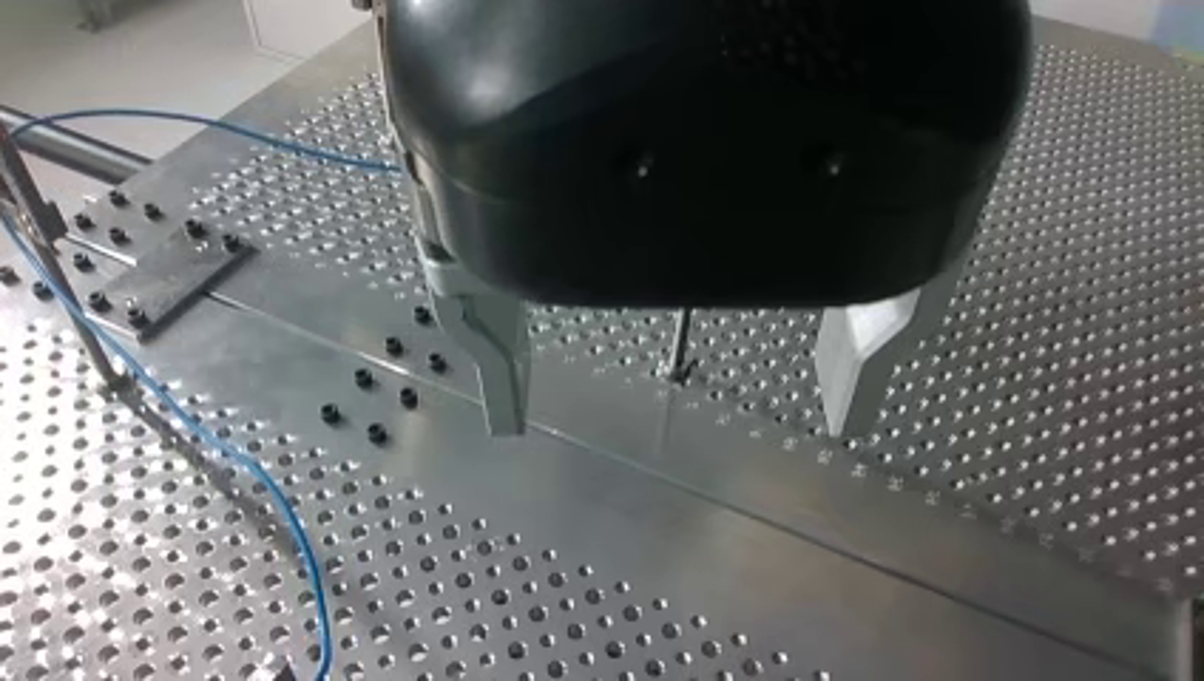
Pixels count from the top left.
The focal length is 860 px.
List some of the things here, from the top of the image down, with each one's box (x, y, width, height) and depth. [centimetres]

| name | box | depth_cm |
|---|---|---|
| thin metal rod | [0, 105, 150, 79] | 68.0 |
| metal post | [0, 128, 119, 258] | 40.0 |

